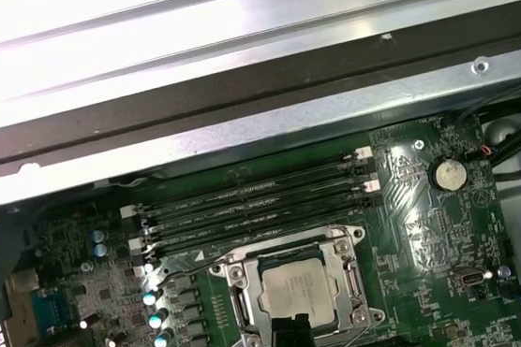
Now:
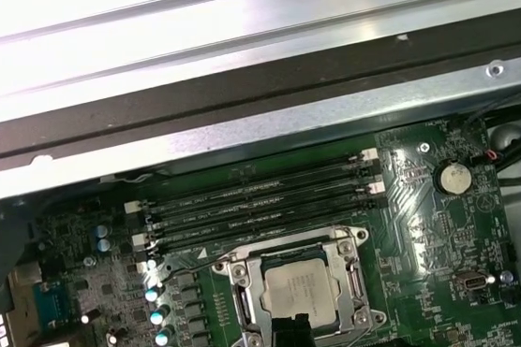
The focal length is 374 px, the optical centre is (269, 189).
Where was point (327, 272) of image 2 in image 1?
[324, 272]
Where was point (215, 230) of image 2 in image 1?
[212, 232]
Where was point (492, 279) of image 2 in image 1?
[489, 274]
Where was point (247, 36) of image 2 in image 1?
[239, 38]
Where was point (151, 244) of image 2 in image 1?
[147, 248]
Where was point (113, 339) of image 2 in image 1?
[113, 344]
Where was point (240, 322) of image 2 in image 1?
[239, 323]
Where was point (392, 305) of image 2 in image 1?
[390, 303]
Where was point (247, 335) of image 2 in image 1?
[246, 336]
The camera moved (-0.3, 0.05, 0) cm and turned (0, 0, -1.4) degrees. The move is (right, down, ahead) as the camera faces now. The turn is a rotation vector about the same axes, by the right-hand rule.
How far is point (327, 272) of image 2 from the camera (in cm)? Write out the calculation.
In image 1: (324, 272)
Lens distortion: small
Without the rotation = (324, 272) rotated by (0, 0, 1.4) degrees = (322, 273)
Parallax in x = 322 − 327 = -5 px, too small to triangulate
Estimated depth ≈ 23.4 cm
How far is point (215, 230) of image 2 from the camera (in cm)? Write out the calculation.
In image 1: (212, 232)
Lens distortion: small
Without the rotation = (212, 232) rotated by (0, 0, 1.4) degrees = (211, 231)
Parallax in x = 211 − 215 = -4 px, too small to triangulate
Estimated depth ≈ 24.0 cm
